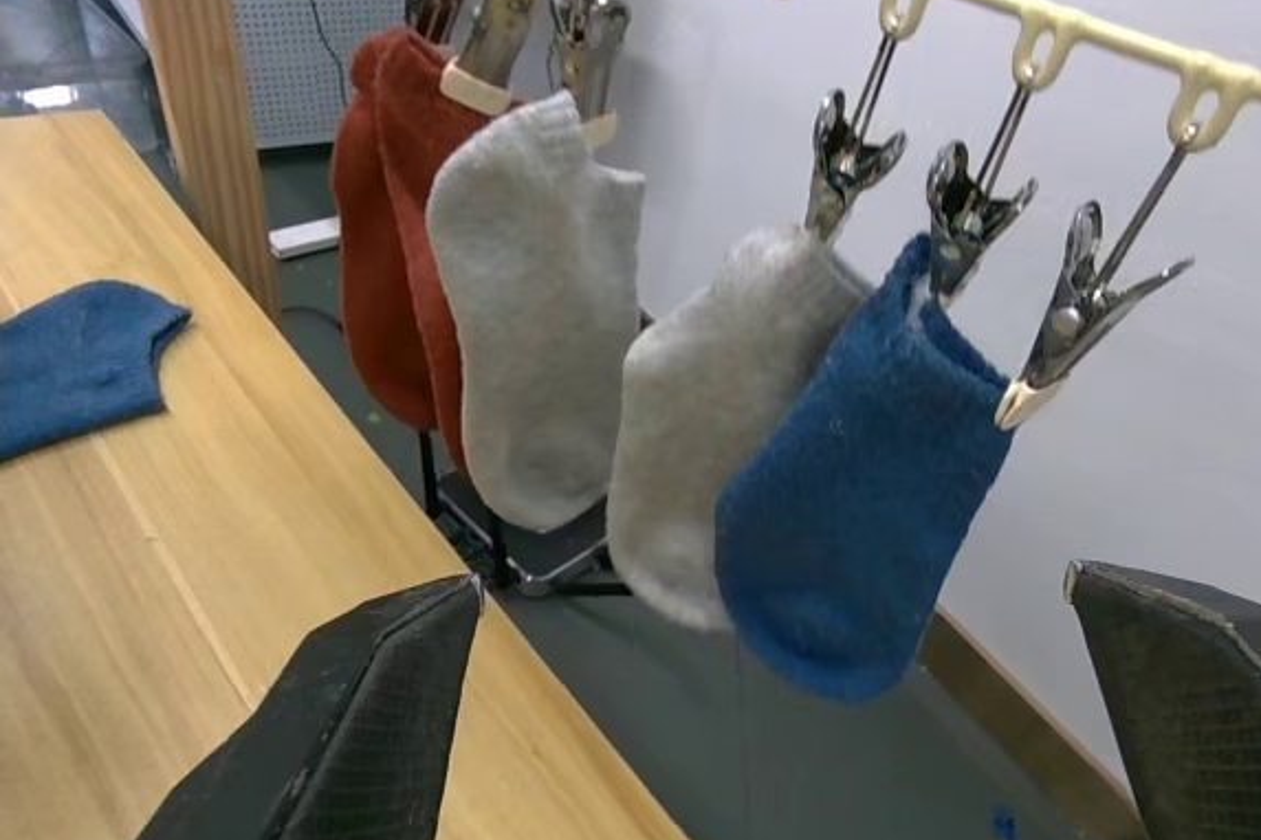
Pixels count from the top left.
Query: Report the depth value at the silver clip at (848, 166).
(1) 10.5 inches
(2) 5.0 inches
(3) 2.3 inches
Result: (1) 10.5 inches
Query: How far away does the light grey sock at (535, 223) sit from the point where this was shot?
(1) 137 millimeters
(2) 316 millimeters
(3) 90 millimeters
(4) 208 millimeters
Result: (2) 316 millimeters
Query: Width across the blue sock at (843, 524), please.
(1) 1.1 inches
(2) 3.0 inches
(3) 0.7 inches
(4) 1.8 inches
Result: (2) 3.0 inches
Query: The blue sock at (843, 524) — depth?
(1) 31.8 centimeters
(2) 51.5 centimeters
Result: (1) 31.8 centimeters
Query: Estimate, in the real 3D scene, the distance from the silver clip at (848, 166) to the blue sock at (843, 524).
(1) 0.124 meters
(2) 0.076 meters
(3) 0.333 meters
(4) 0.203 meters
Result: (1) 0.124 meters
